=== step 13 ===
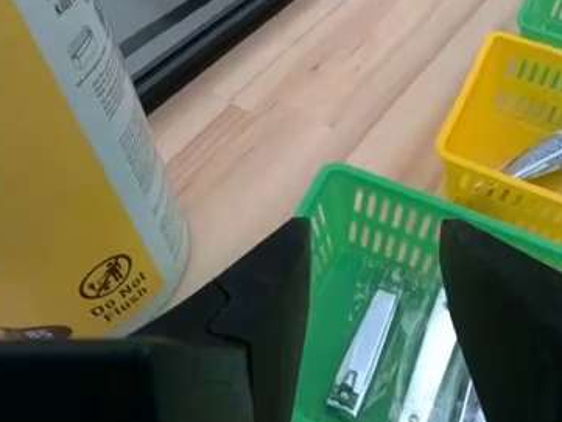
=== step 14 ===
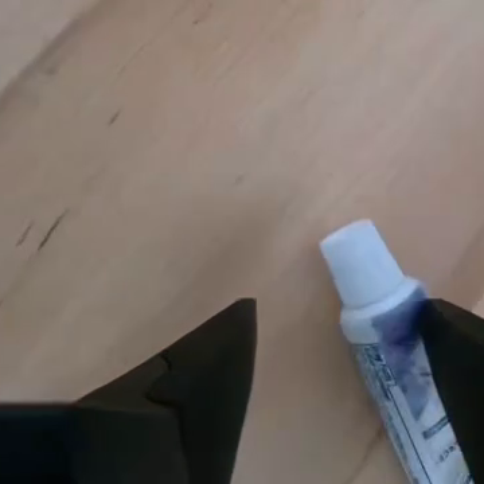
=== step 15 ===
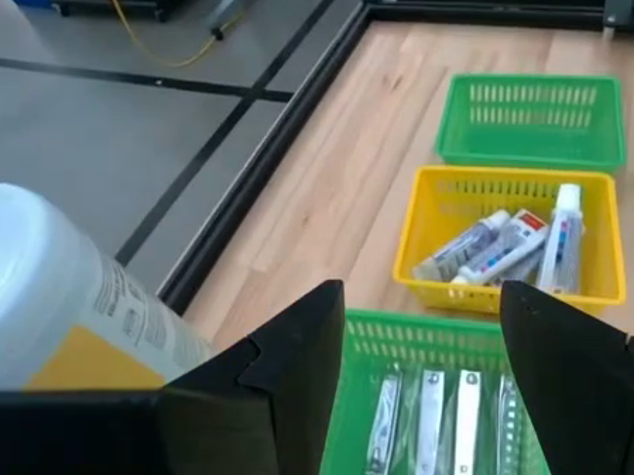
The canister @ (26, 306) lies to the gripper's left.
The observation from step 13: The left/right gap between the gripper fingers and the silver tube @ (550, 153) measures 12 cm to the right.
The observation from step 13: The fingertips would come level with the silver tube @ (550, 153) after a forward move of 18 cm.
